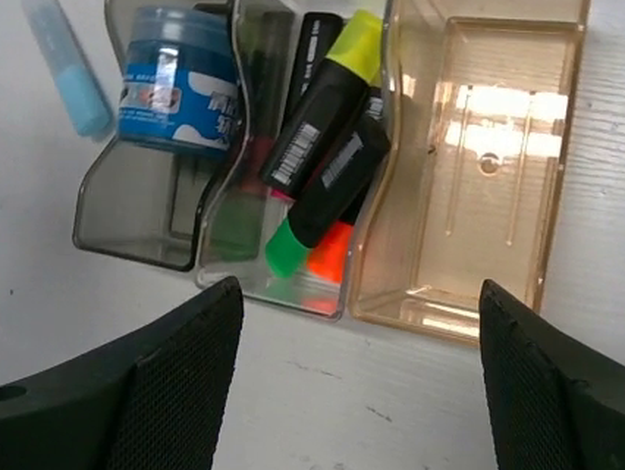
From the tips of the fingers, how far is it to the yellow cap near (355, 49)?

185 mm

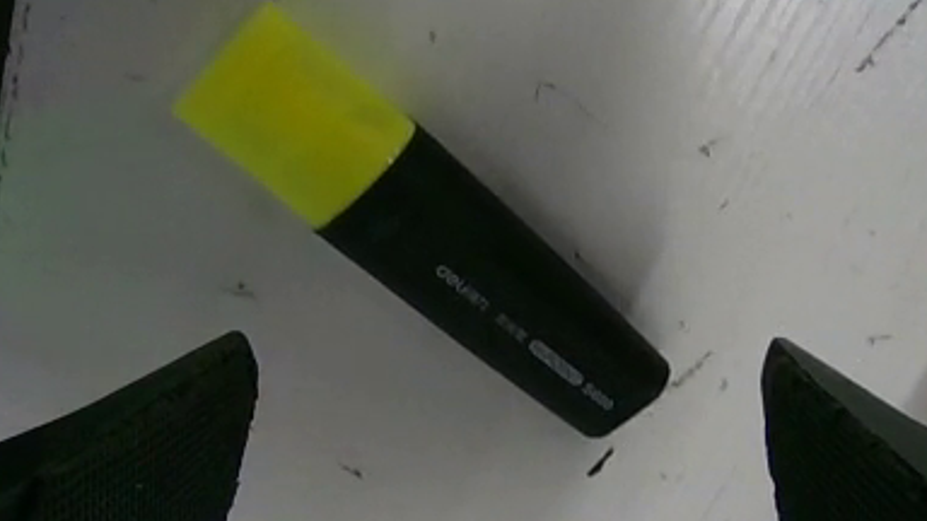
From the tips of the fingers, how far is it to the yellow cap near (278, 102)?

55 mm

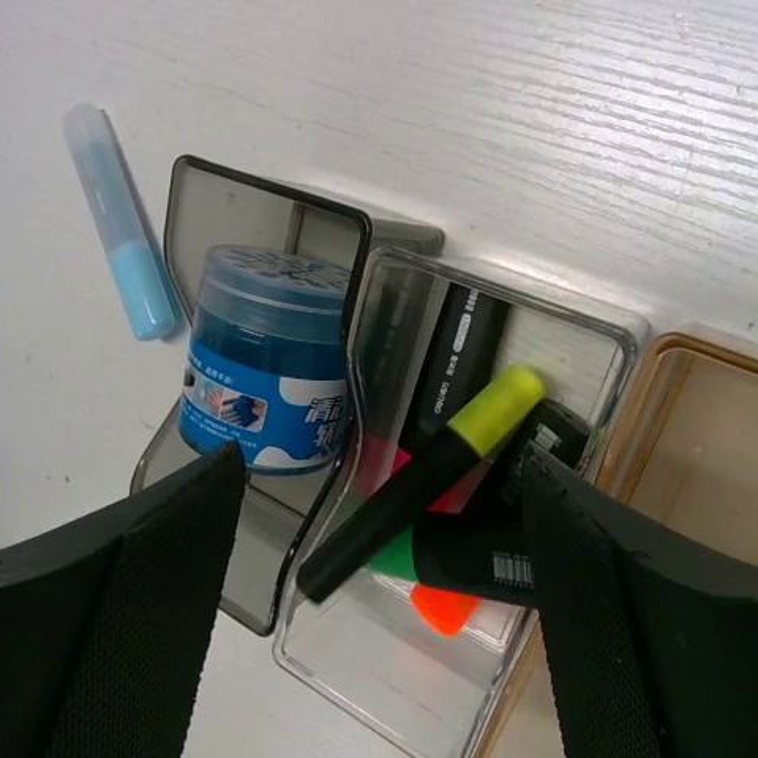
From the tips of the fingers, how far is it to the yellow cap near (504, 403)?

72 mm

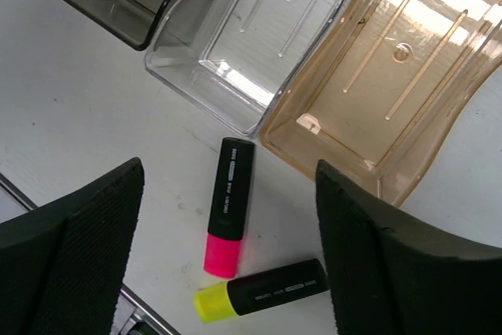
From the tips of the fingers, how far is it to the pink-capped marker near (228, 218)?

145 mm

